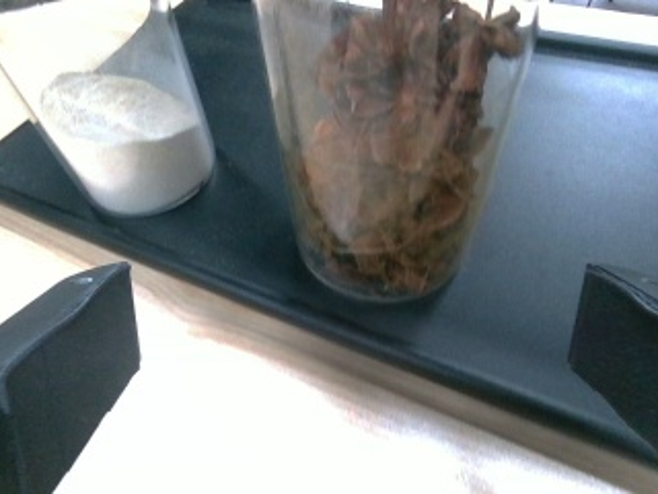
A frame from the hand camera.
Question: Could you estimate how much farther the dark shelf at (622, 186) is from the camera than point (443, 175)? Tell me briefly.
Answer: It's 6.1 cm farther away.

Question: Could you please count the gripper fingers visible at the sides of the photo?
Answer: There are two gripper fingers visible.

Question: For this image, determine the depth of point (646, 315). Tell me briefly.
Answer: Somewhere near 7.3 cm.

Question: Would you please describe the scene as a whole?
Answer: Two clear containers stand on a dark, flat surface with a light wood-coloured edge, one holding a pale powdery or grainy substance and the other holding brown, dried-looking plant material. A very bright, pale area fills the foreground. Dark gripper fingers reach in from the left and right sides of the view.

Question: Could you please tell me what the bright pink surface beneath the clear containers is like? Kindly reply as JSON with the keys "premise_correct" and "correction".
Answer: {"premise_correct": false, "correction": "The surface directly beneath the clear containers is black or very dark, not bright pink."}

